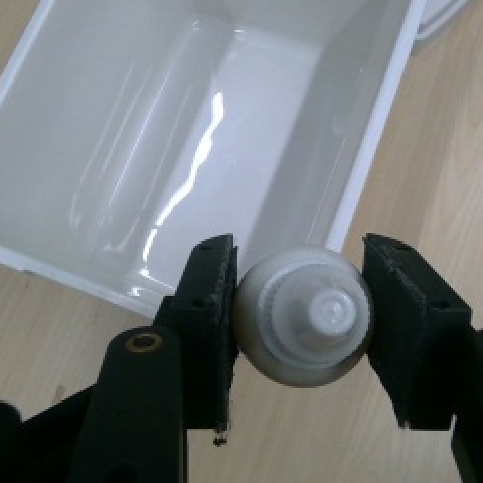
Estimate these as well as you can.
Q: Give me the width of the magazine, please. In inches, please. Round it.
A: not visible
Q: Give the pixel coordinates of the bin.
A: (137,151)
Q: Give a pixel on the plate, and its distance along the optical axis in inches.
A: plate not found
